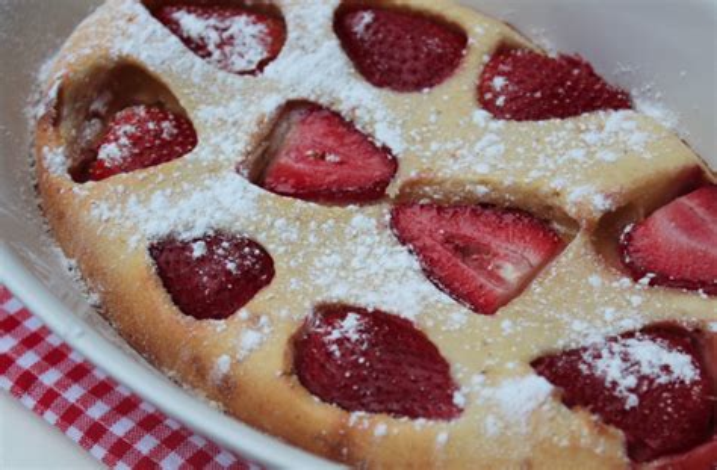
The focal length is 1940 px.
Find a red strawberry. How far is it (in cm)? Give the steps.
Position in the image: (477, 250)
Edges: (394, 230), (546, 263)
Size in the image = √((546 - 394)² + (263 - 230)²) = 156 px
Physical size ≈ 3.2 cm
Depth = focal length · physical size / size in the image = 1940 · 3.2 / 156 = 39.8 cm
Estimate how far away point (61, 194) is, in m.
0.425
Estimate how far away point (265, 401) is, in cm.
38.4
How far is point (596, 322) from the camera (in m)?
0.383
